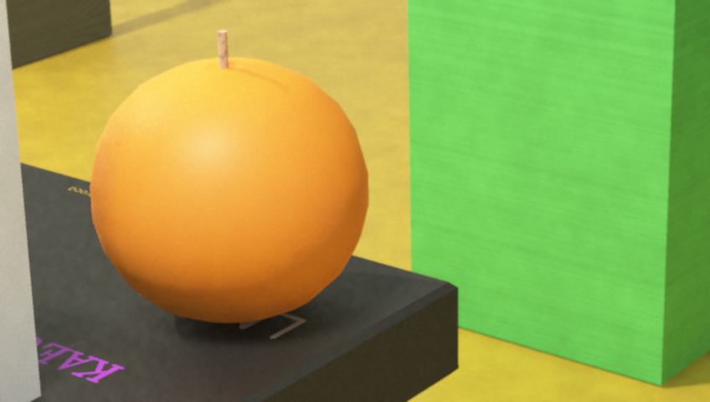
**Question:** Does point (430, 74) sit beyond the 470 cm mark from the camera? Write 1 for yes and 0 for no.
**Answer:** 0

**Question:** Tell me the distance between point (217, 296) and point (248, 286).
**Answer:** 0.9 cm

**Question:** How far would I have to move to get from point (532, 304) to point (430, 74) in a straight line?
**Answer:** Roughly 26.9 cm.

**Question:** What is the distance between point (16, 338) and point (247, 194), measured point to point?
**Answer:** About 6.9 cm.

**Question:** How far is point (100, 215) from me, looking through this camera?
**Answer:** Maybe 53.6 cm.

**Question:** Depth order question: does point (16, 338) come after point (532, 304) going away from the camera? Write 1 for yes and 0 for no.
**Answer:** 0

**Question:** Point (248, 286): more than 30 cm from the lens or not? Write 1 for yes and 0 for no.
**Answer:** 1

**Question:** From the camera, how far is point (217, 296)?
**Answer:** Roughly 52.7 cm from the viewpoint.

